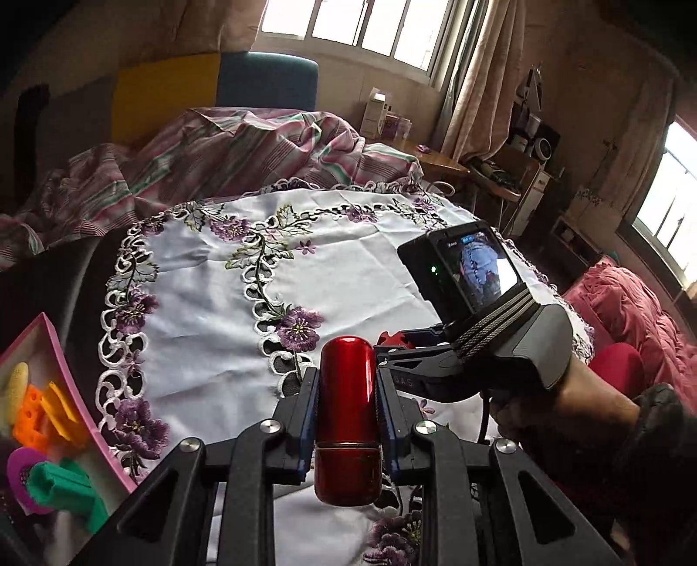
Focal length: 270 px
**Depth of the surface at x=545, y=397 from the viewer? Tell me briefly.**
Roughly 12.3 centimetres.

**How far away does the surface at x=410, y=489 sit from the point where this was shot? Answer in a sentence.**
I'd say 17.5 centimetres.

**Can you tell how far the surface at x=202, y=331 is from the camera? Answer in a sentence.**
The depth is 24.1 centimetres.

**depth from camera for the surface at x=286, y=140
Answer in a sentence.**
The camera is 50.3 centimetres from the surface at x=286, y=140.

